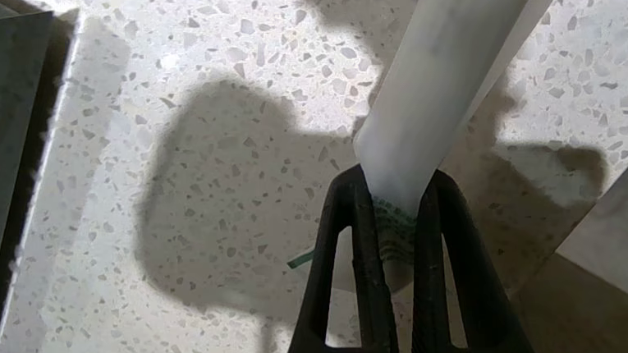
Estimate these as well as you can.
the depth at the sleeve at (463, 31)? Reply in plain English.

Looking through the camera, the sleeve at (463, 31) is about 10.7 centimetres away.

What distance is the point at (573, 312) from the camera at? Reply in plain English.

Along the camera's viewing axis, the point at (573, 312) is 89.1 centimetres out.

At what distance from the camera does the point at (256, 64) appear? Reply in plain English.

Measured from the camera, the point at (256, 64) is 17.3 centimetres away.

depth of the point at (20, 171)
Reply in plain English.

The distance from the camera to the point at (20, 171) is 20.6 centimetres.

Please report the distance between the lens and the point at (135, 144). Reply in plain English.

The distance from the camera to the point at (135, 144) is 19.2 centimetres.

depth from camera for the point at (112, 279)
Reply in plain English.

From the viewpoint of this photo, the point at (112, 279) is 21.8 centimetres away.

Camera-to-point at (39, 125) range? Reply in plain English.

The camera sees the point at (39, 125) at a depth of 19.7 centimetres.

